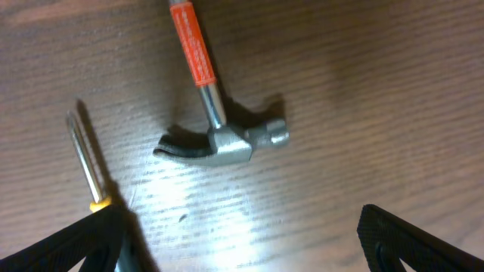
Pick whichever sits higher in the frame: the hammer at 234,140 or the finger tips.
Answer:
the hammer at 234,140
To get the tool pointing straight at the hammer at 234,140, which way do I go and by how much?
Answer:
left 0.2 centimetres / up 1.9 centimetres
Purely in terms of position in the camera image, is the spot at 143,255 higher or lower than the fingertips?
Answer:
lower
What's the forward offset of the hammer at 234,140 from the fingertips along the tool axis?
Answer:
~3.5 centimetres
